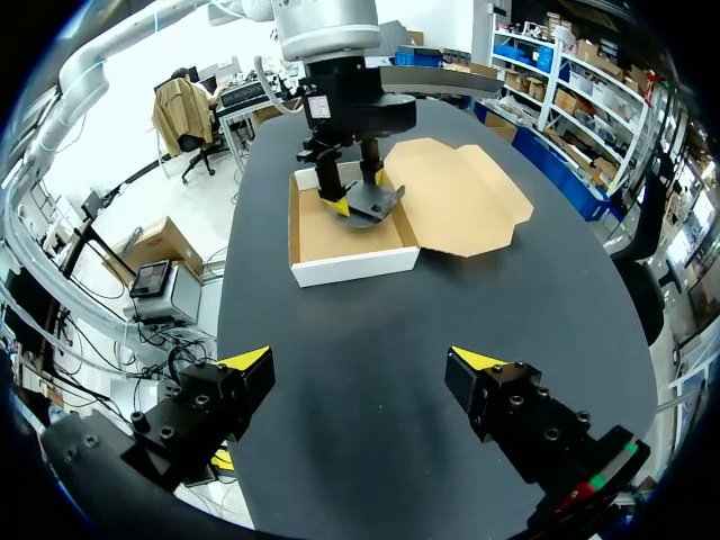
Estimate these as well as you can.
- Distance of the stand at <370, 203> relative to the spot at <246, 106> (inches)?
= 52.8
- How far back from the lens is the box at <354, 267> (inches)?
= 10.4
- closer to camera: the stand at <370, 203> or the spot at <501, 151>?
= stand at <370, 203>
- How far is the spot at <447, 266> located from the spot at <297, 385> (inches)?
= 8.8
- Give me the depth of the spot at <189, 122>. [inches]
= 56.6
- What's the depth to the spot at <297, 385> (inches)?
= 8.4
- how far apart the box at <354, 267> and the spot at <501, 151>
[inches]
= 20.5
